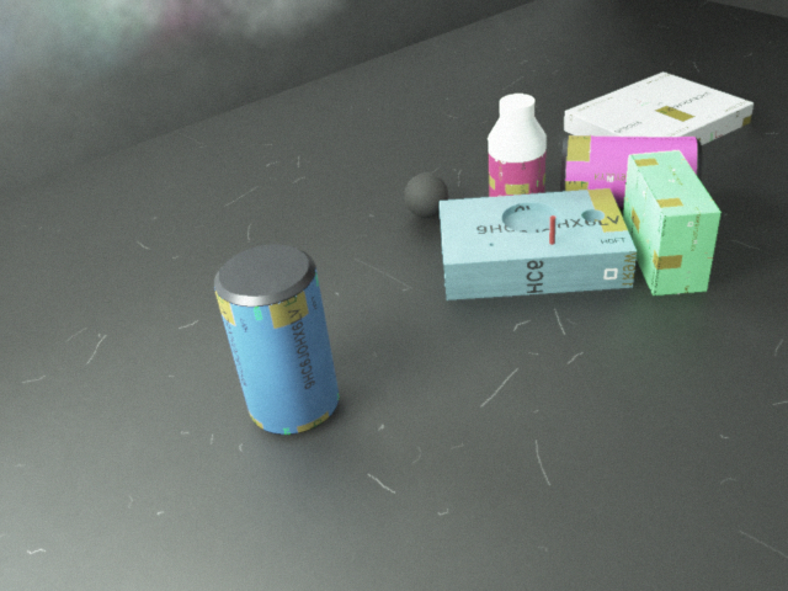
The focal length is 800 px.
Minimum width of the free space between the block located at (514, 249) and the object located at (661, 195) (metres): 0.011
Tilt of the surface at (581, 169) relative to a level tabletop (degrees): 59
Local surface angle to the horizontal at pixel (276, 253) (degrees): 0
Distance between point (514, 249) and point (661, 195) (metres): 0.123
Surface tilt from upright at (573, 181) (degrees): 11
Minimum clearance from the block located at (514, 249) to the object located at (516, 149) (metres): 0.004
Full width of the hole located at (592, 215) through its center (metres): 0.020
